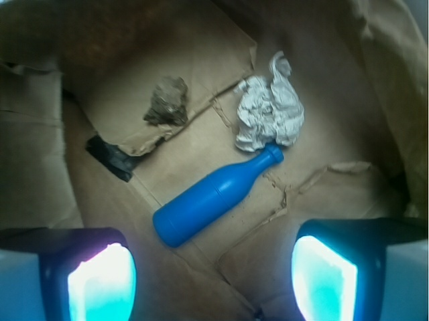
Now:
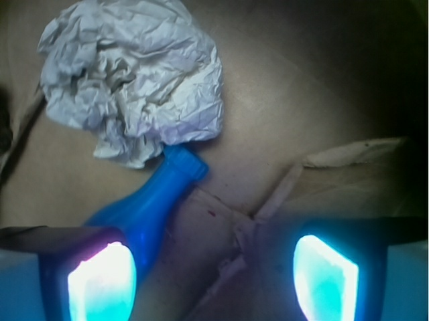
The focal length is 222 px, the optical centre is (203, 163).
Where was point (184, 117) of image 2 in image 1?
[287, 133]
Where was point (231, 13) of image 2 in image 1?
[308, 93]
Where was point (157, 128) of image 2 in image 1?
[277, 134]
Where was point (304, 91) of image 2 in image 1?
[334, 138]
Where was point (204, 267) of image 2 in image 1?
[262, 214]
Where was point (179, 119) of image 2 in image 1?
[285, 133]
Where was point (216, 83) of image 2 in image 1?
[301, 124]
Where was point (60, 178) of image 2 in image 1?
[201, 147]
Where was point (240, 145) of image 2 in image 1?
[297, 155]
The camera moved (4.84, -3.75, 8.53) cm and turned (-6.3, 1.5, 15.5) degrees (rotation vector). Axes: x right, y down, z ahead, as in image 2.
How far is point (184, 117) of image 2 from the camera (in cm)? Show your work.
Match in image 1: (287, 133)
Lens distortion: small
With the camera's turn undone = (287, 133) rotated by (6.3, -1.5, -15.5) degrees = (268, 87)
Shift in x = 268 − 184 = 84 px
Pixels from centre = 268 − 203 = 65 px
Depth = (focal length × move right − pixels from centre × move ahead) ÷ shift = (222 × 4.84 − 65 × 8.53) ÷ 84 = (1074.48 − 554.45) ÷ 84 = 520.03 ÷ 84 = 6.2 cm
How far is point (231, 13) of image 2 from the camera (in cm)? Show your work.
Match in image 1: (308, 93)
Lens distortion: too large to triangulate
Depth by eye ≈ 8.2 cm
